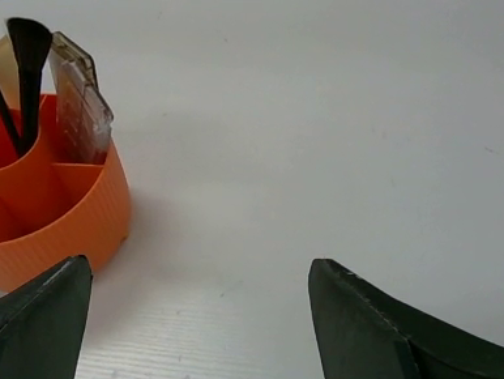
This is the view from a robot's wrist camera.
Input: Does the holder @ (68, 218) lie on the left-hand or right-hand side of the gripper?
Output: Left.
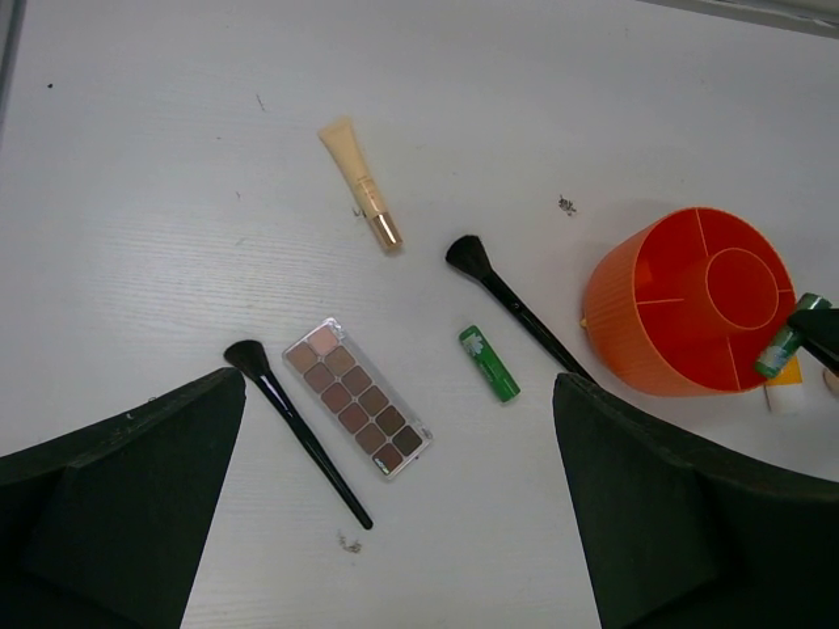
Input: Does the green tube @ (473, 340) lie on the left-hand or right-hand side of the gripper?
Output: Right.
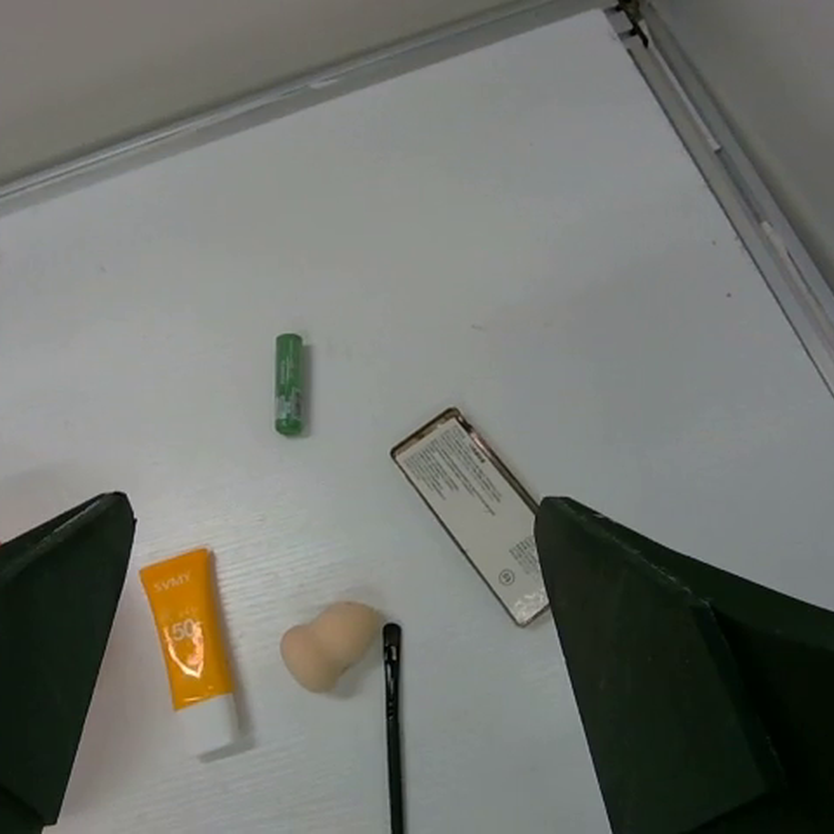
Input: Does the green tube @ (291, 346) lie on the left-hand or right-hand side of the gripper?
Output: Left.
